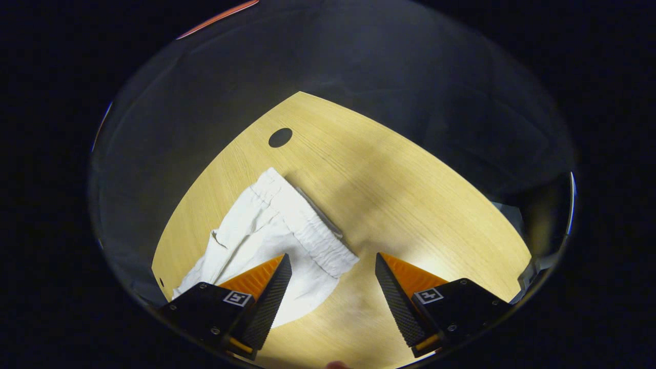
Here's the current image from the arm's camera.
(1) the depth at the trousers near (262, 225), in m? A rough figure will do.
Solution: 0.19 m
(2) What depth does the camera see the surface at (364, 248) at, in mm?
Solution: 177 mm
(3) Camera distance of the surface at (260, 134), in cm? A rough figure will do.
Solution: 32 cm
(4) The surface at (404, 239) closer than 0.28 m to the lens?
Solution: yes
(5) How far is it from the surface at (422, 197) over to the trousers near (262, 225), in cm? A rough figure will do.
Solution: 21 cm
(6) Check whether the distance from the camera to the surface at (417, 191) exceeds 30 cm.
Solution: no
